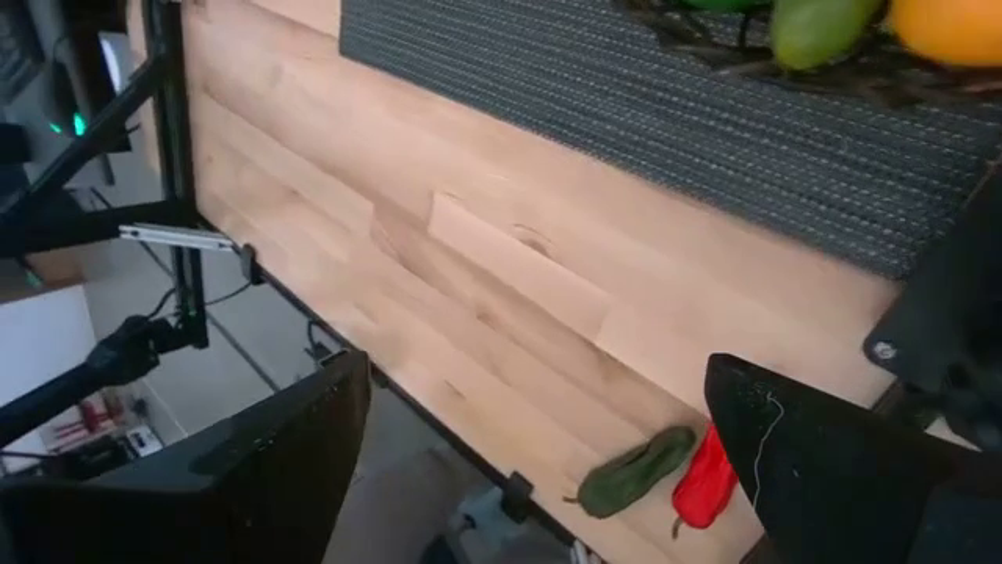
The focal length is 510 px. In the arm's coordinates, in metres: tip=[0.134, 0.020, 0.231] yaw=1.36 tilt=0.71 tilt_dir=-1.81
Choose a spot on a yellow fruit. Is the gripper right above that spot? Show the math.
Yellow fruit: pixel (947, 30)
Spot straight below the gripper: (800, 210)
Error right in the image ≈ 0.047 m
Error up in the image ≈ 0.075 m
Image right, in the arm's axes = (cos(yaw), sin(yaw)) = (cos(1.36), sin(1.36)) = (0.209, 0.978)
Image up, in the arm's axes = (-sin(yaw), cos(yaw)) = (-0.978, 0.209)
Move = error right × image right + error up × image up = 0.047 × (0.209, 0.978) + 0.075 × (-0.978, 0.209) = (-0.064, 0.062) m
New position = tip + move = (0.134, 0.020) + (-0.064, 0.062) = (0.070, 0.082) m
Length of the move = √((-0.064)² + 0.062²) = 0.089 m
Lined up (within 0.02 m)? 0.089 ≥ 0.02, so no
